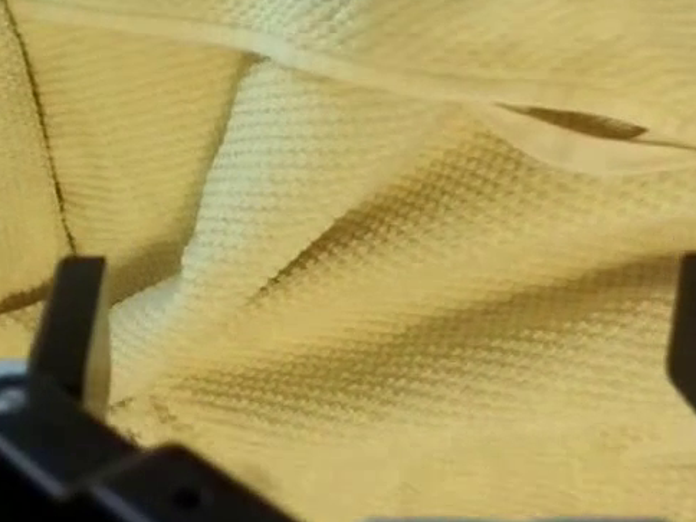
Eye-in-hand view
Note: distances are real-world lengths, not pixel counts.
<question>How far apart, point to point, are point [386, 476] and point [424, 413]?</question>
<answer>3.3 cm</answer>
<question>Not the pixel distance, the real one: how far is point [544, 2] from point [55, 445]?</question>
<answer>25.0 cm</answer>
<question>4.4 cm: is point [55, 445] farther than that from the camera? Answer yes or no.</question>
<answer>Yes</answer>
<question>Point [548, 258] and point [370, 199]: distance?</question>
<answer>6.0 cm</answer>
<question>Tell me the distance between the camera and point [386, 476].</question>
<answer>39.6 cm</answer>
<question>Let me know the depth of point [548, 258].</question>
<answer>35.7 cm</answer>
